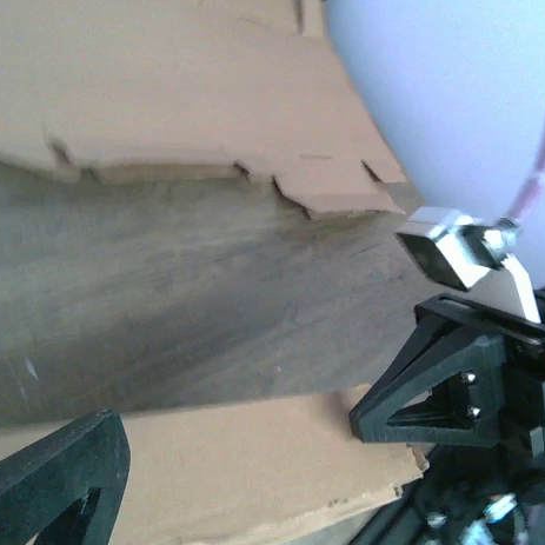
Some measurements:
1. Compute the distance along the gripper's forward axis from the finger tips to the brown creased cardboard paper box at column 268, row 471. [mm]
79mm
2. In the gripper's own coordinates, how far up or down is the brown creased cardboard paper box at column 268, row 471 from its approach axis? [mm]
down: 101mm
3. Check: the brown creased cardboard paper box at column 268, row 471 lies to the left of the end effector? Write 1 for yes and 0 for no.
1
